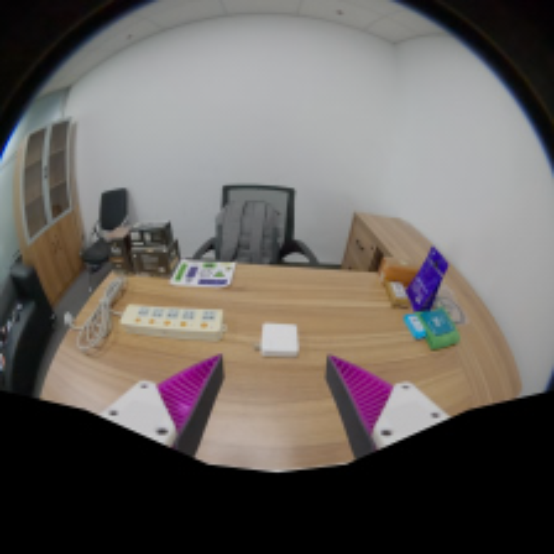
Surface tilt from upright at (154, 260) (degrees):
3 degrees
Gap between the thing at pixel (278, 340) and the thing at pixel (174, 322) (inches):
3.2 inches
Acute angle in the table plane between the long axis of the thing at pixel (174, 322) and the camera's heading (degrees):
82 degrees
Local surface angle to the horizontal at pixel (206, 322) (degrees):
2 degrees
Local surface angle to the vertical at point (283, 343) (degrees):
88 degrees
